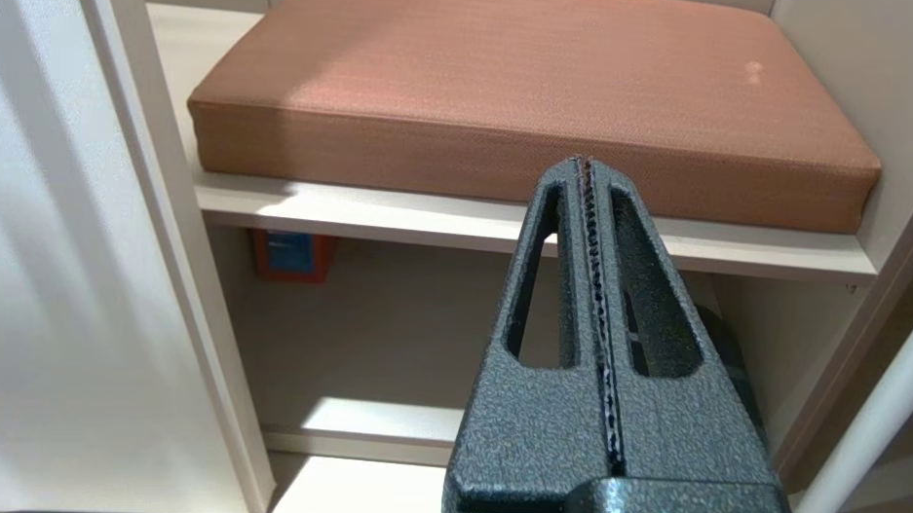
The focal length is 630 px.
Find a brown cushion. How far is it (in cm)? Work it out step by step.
Position in the image: (416, 81)
Edges: (220, 62), (850, 123)
Apparent span = √((850 − 220)² + (123 − 62)²) = 633 px
Actual span ≈ 66.0 cm
Distance from the camera = focal length × actual span ÷ apparent span = 630 × 66.0 ÷ 633 = 65.7 cm
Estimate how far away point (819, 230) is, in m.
0.64
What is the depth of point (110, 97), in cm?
42.4
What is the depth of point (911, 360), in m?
0.59
